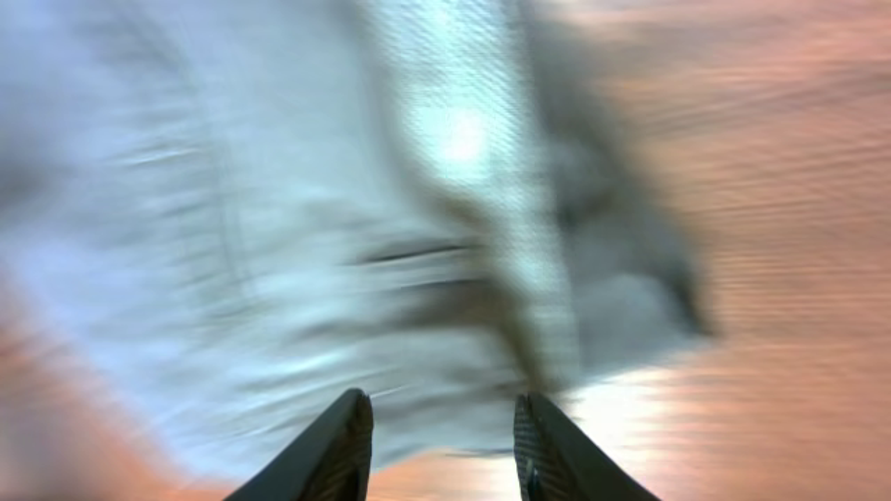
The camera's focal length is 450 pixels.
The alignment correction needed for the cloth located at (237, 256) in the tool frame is 3.8 inches left and 0.8 inches down.
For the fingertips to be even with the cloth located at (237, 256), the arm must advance 4.7 inches.
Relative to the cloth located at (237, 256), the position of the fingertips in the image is lower.
